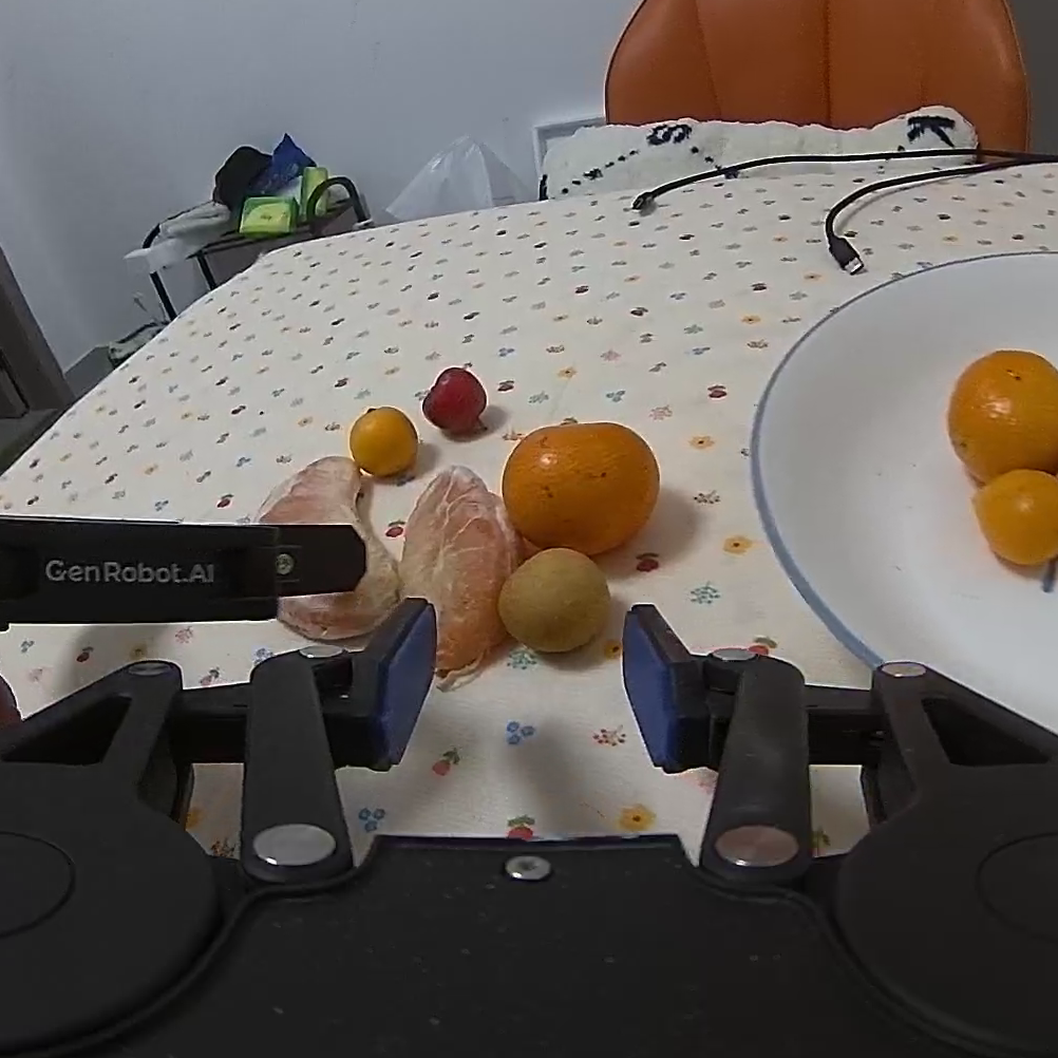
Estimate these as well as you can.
What width must the gripper clear to close on the small brown-green fruit at 554,602?
Options: 0.9 cm | 0.5 cm | 2.8 cm | 1.6 cm
Answer:
2.8 cm
